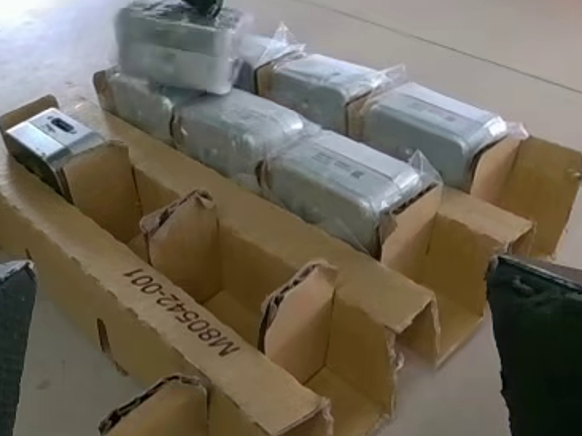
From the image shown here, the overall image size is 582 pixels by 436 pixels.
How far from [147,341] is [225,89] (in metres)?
0.108

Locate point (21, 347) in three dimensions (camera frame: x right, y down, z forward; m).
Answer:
(-0.040, 0.019, 0.088)

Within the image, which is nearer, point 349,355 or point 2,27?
point 349,355

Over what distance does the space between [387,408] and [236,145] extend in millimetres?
96

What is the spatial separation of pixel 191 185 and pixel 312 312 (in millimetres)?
71

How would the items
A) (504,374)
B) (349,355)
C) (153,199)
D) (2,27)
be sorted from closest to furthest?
(504,374)
(349,355)
(153,199)
(2,27)

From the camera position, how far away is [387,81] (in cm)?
24.1

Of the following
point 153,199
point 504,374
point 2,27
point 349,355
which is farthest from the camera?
point 2,27

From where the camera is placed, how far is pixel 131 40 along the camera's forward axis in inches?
9.31

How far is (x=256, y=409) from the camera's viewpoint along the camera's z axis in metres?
0.138

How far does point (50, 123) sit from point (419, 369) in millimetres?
153

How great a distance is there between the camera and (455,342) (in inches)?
7.48

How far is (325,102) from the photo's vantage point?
0.243m

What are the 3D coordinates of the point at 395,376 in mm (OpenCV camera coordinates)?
(26, 41, 166)

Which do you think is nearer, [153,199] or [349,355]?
[349,355]

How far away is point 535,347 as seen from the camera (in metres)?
0.087

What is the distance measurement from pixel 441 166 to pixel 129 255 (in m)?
0.104

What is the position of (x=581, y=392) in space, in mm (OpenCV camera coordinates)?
(33, 20, 77)

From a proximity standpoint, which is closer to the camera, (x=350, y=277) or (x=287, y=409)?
(x=287, y=409)

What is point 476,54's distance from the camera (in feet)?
1.175

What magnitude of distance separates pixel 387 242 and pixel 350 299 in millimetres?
22

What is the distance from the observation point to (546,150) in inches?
8.43

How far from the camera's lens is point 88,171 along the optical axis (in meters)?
0.210
